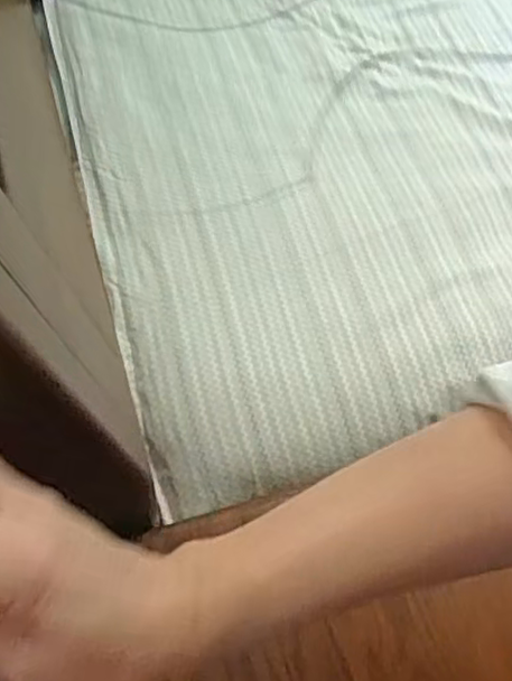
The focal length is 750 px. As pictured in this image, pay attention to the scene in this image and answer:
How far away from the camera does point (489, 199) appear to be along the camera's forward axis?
0.891 metres

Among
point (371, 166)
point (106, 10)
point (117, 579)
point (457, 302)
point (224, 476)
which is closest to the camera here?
point (117, 579)

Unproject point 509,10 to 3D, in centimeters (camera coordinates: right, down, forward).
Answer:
(36.7, -47.8, 105.8)

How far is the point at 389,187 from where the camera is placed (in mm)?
895

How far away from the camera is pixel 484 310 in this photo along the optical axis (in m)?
0.807

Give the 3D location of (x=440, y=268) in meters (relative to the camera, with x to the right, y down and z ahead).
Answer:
(0.209, -0.082, 0.837)

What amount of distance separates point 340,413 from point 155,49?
1.880ft

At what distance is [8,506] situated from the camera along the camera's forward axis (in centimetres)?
29.4

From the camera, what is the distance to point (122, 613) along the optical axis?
0.290m

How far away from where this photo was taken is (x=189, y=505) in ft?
2.418

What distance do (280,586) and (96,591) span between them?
76mm

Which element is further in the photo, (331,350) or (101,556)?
(331,350)

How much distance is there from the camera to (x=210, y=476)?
0.735 meters

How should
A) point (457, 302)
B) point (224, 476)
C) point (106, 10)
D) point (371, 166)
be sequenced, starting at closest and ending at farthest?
point (224, 476) < point (457, 302) < point (371, 166) < point (106, 10)

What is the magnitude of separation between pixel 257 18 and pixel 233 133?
0.260 metres

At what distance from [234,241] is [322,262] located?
0.326 feet

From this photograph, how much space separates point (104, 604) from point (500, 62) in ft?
3.140

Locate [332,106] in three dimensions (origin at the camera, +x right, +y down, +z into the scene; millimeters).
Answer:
(97, -297, 943)

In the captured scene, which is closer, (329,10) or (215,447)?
(215,447)

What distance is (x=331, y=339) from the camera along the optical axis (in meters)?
0.778

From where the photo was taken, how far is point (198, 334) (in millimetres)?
768

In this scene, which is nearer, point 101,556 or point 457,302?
point 101,556

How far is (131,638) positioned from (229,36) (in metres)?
0.867
